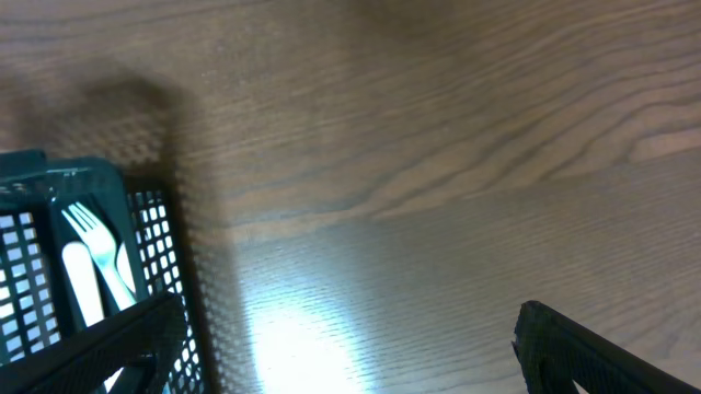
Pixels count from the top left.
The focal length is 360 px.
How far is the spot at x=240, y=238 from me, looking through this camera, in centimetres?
30.1 cm
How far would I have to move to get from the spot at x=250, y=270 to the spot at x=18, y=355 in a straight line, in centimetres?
16.8 cm
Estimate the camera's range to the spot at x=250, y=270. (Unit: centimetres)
30.4 cm
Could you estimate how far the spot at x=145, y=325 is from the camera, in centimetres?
8.1 cm
